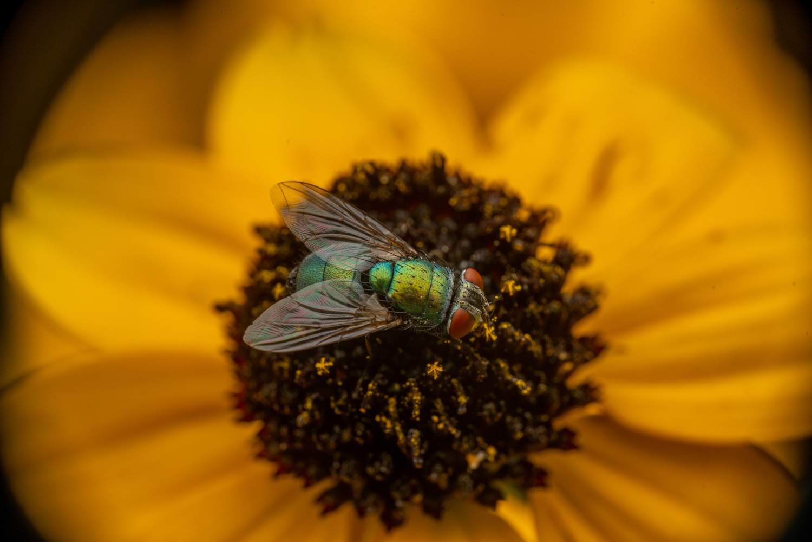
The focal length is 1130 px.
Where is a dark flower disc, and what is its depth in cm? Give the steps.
Pixel: (425, 378)
Edges: (299, 475), (552, 215)
Size in the image = √((552 - 299)² + (475 - 215)²) = 363 px
True size ≈ 1.5 cm
Depth = focal length × true size / size in the image = 1130 × 1.5 / 363 = 4.7 cm
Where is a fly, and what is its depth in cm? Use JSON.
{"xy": [360, 279], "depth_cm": 4.4}
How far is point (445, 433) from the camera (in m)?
0.04
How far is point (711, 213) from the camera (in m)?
0.06
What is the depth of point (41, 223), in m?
0.06
